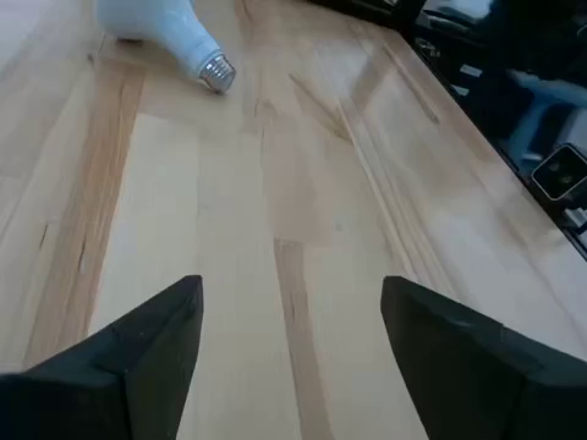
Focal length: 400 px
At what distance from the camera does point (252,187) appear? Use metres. 0.273 metres
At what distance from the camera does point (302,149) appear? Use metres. 0.329 metres
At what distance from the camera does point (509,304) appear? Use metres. 0.293 metres
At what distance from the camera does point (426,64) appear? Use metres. 0.621 metres
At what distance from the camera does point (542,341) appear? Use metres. 0.280 metres
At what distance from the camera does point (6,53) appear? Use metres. 0.272 metres
